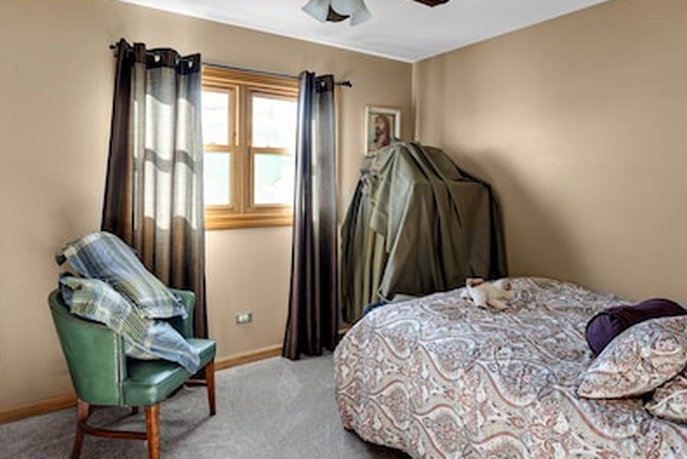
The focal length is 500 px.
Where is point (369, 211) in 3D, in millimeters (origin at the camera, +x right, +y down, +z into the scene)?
(221, -159, 3923)

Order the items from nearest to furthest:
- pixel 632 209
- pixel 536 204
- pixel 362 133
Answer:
pixel 632 209 < pixel 536 204 < pixel 362 133

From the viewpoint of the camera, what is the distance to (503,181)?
378 cm

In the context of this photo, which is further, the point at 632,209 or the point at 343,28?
the point at 343,28

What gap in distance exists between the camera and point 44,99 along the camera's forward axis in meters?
2.98

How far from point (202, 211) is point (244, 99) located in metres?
0.91

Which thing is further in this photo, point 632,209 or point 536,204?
point 536,204

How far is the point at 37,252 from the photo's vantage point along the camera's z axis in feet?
10.0

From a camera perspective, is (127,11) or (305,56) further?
(305,56)

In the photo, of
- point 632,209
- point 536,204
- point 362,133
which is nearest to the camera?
point 632,209

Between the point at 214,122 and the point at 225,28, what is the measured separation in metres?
0.68

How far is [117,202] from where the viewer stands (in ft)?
10.4

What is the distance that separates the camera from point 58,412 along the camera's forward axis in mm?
3167

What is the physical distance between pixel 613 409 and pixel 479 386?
0.51 m

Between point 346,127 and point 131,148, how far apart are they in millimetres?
1677

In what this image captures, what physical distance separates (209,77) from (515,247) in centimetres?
258

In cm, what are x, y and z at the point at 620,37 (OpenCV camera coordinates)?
(174, -121, 288)

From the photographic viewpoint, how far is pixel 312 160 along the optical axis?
3861 millimetres

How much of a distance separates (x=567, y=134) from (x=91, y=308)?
300cm

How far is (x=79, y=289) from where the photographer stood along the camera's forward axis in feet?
8.14

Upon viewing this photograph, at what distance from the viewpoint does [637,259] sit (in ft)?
9.58

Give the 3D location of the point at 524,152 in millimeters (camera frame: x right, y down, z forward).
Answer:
(1366, -588, 3579)

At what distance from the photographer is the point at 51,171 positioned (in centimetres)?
304
